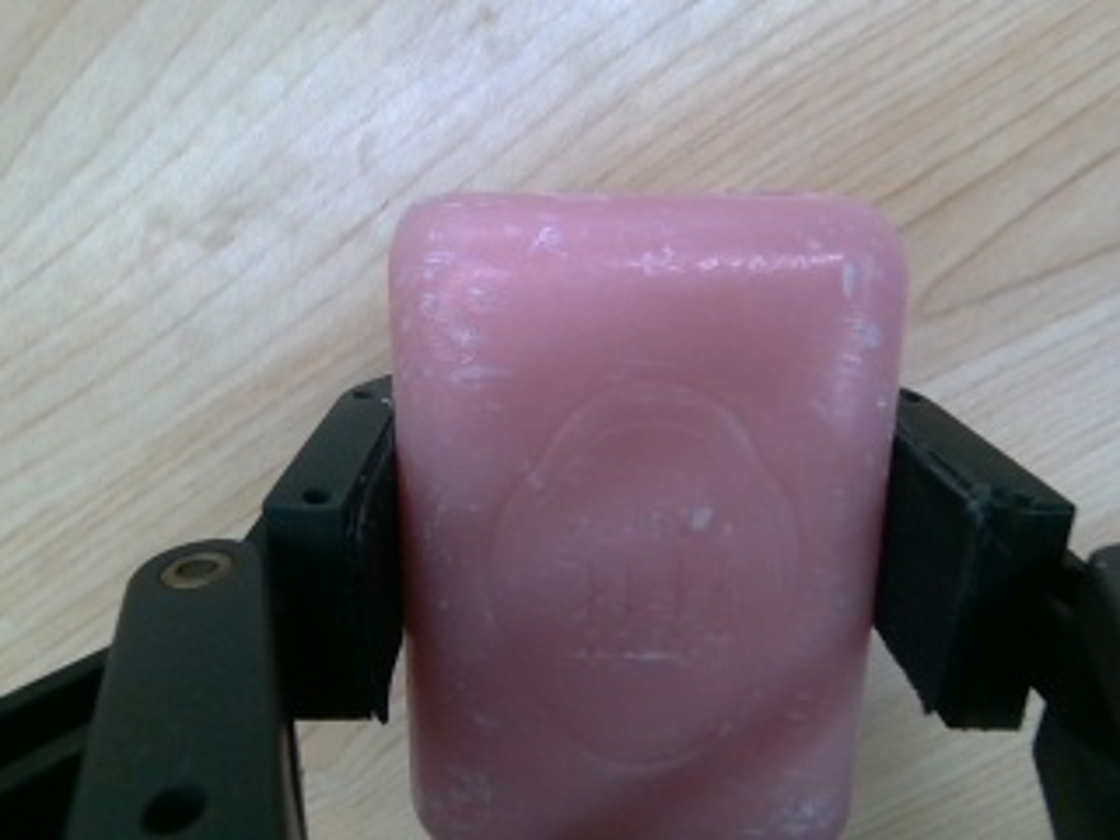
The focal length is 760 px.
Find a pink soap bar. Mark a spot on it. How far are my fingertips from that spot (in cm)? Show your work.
Where the fingertips would meet: pixel (617, 433), depth ≈ 11.2 cm
Pink soap bar: pixel (649, 341), depth ≈ 7.2 cm
Ahead = object depth - fingertip depth = 7.2 - 11.2 = -4.0 cm
Right of the fingertips ≈ 0.0 cm
Down from the fingertips ≈ -0.9 cm
Straight-line distance = sqrt(ahead^2 + right^2 + down^2) = sqrt((-4.0)^2 + 0.0^2 + (-0.9)^2) = 4.1 cm
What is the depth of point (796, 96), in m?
0.111
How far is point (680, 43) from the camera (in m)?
0.110
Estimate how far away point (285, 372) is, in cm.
12.1
